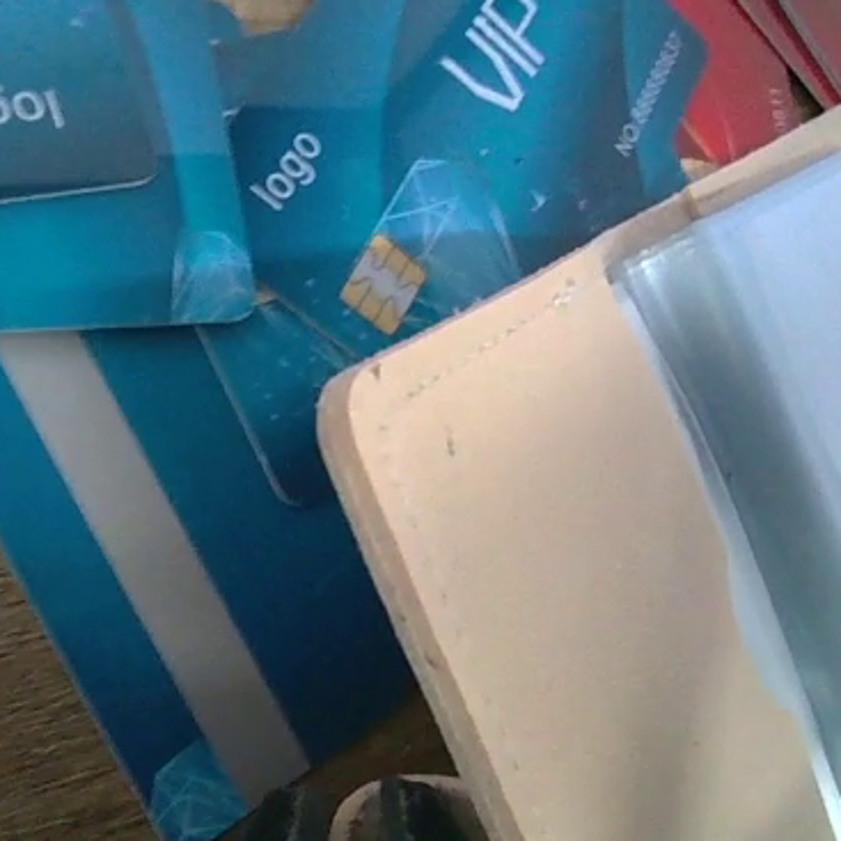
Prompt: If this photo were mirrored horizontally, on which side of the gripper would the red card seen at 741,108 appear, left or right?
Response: Left

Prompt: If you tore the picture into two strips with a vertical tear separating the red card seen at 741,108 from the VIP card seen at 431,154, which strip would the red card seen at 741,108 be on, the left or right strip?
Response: Right

